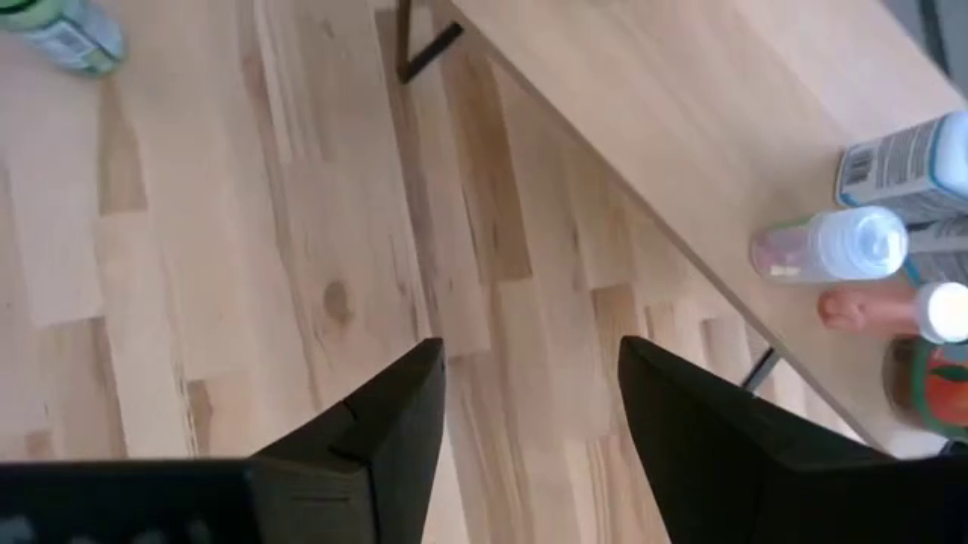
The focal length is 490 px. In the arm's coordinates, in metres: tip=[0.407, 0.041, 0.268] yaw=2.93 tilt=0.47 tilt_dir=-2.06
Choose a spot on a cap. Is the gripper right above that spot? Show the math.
Cap: at (943, 296)
Spot straight below the gripper: (458, 329)
Gap right in the picture ≈ 0.198 m
Gap up in the picture ≈ 0.018 m
Picture right, in the arm's axes = (cos(yaw), sin(yaw)) = (cos(2.93), sin(2.93)) = (-0.978, 0.210)
Picture up, in the arm's axes = (-sin(yaw), cos(yaw)) = (-0.210, -0.978)
Move = gap right × picture right + gap up × picture up = 0.198 × (-0.978, 0.210) + 0.018 × (-0.210, -0.978) = (-0.197, 0.024) m
New position = tip + move = (0.407, 0.041) + (-0.197, 0.024) = (0.210, 0.065) m
Distance to move = √((-0.197)² + 0.024²) = 0.198 m
Lined up (within 0.02 m)? 0.198 ≥ 0.02, so no
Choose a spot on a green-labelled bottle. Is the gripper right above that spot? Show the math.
Green-labelled bottle: at (68, 27)
Spot straight below the gripper: (458, 329)
Gap right in the picture ≈ -0.245 m
Gap up in the picture ≈ 0.184 m
Picture right, in the arm's axes = (cos(yaw), sin(yaw)) = (cos(2.93), sin(2.93)) = (-0.978, 0.210)
Picture up, in the arm's axes = (-sin(yaw), cos(yaw)) = (-0.210, -0.978)
Move = gap right × picture right + gap up × picture up = -0.245 × (-0.978, 0.210) + 0.184 × (-0.210, -0.978) = (0.201, -0.231) m
New position = tip + move = (0.407, 0.041) + (0.201, -0.231) = (0.608, -0.190) m
Distance to move = √(0.201² + (-0.231)²) = 0.306 m
Lined up (within 0.02 m)? 0.306 ≥ 0.02, so no
